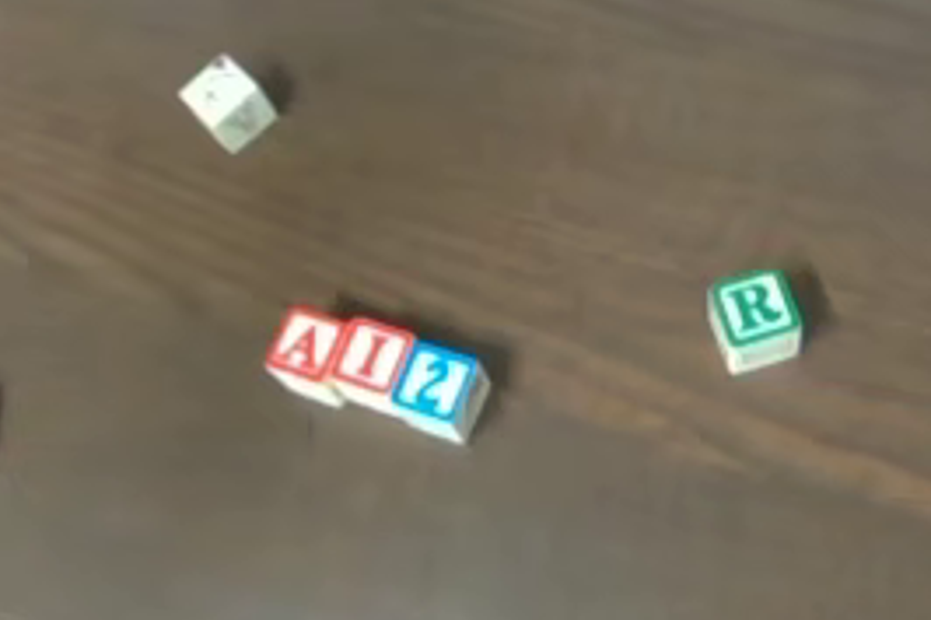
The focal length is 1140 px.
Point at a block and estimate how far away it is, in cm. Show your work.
Location: (750, 302)
Endpoints: (742, 274), (768, 361)
Apparent size = sqrt((768 - 742)^2 + (361 - 274)^2) = 91 px
Physical size ≈ 3.7 cm
Depth = focal length * physical size / apparent size = 1140 * 3.7 / 91 = 46.4 cm
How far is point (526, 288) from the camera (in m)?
0.512
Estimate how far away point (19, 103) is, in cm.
62.3
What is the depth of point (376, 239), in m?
0.539
